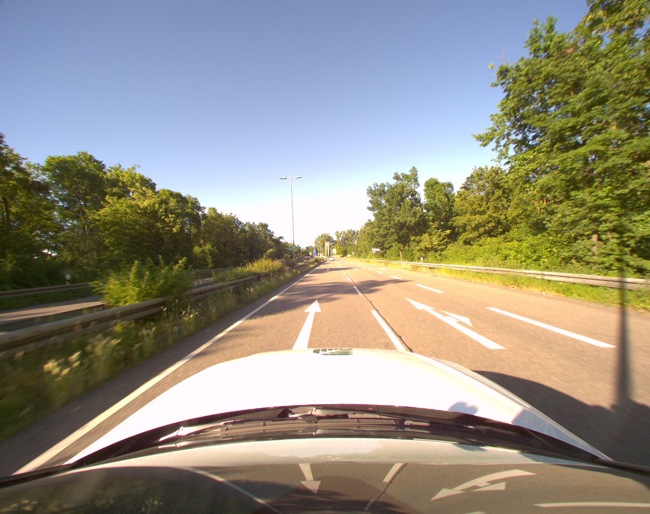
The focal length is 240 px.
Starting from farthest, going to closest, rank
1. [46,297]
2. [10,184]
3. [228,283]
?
[10,184]
[46,297]
[228,283]

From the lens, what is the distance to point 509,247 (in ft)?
57.0

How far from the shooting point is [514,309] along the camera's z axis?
6.68 metres

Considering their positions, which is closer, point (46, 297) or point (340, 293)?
point (340, 293)

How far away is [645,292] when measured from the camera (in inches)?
237

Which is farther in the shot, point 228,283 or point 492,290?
point 492,290

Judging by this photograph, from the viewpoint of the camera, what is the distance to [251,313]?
22.0ft

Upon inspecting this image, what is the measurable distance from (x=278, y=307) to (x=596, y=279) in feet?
32.4

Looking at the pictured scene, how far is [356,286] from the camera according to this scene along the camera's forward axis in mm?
12308

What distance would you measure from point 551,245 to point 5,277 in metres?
29.1

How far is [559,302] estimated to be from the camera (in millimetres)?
7492

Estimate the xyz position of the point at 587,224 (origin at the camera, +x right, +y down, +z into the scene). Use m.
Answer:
(9.32, -1.10, 8.80)

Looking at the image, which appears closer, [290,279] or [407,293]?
[407,293]

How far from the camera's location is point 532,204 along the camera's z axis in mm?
32581

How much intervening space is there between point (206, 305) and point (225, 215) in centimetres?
4569

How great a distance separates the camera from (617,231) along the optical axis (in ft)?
28.4

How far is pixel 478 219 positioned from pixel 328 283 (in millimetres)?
26600

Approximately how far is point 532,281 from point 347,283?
27.2 ft

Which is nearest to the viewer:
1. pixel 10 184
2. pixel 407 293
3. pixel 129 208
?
pixel 407 293

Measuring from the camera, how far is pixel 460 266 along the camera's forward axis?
16097mm

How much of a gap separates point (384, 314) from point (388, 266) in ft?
95.0

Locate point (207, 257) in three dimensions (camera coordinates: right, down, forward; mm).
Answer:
(-17039, 316, 33864)

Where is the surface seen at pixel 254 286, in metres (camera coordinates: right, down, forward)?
(-3.27, 1.34, 10.54)
